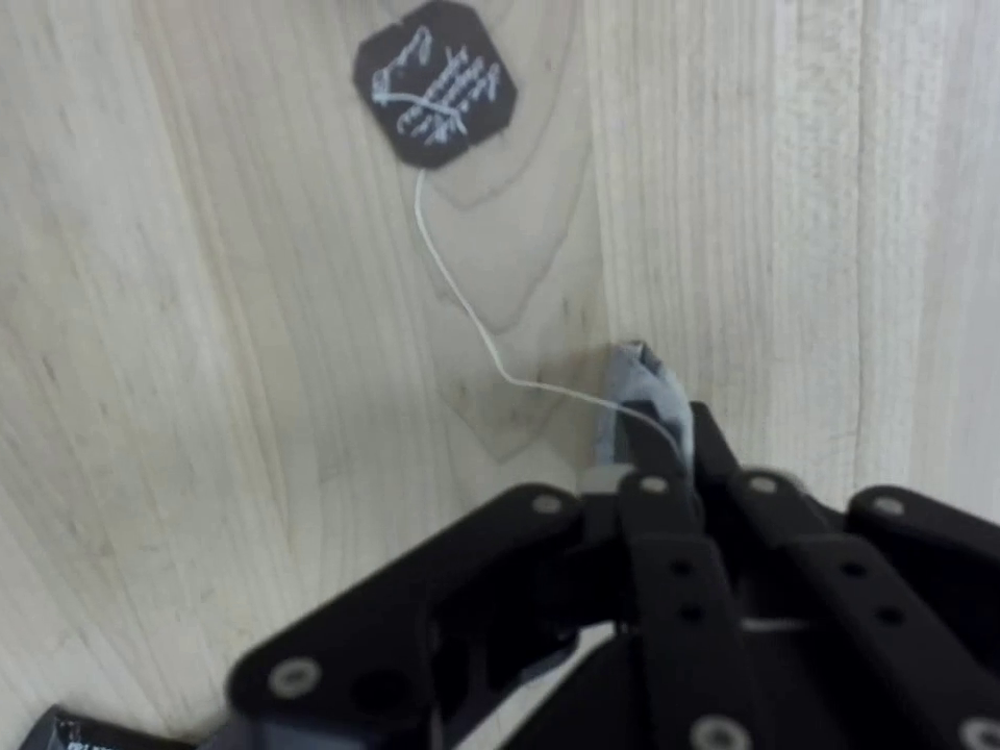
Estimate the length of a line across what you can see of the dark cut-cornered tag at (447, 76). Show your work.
True size: about 2.8 cm
Edge pixels: (376, 119), (494, 48)
Size in the image = sqrt((494 - 376)^2 + (119 - 48)^2) = 138 px
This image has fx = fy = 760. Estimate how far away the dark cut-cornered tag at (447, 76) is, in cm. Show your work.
Distance from the camera = focal length * true size / size in the image = 760 * 2.8 / 138 = 15.4 cm
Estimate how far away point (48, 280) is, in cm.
15.4
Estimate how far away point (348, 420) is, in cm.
17.7
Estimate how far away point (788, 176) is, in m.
0.18
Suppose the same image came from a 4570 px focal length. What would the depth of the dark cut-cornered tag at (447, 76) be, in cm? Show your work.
Distance from the camera = focal length * true size / size in the image = 4570 * 2.8 / 138 = 92.7 cm
